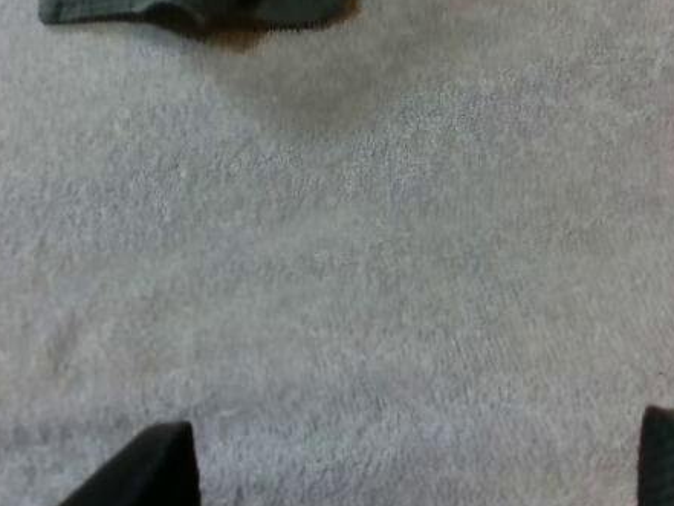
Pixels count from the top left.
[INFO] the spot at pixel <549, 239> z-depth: 32 cm
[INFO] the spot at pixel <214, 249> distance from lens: 37 cm
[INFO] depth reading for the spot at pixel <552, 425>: 28 cm
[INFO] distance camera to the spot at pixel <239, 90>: 42 cm
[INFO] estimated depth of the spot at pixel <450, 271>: 33 cm
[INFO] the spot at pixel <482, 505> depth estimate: 28 cm
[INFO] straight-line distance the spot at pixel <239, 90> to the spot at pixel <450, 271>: 15 cm
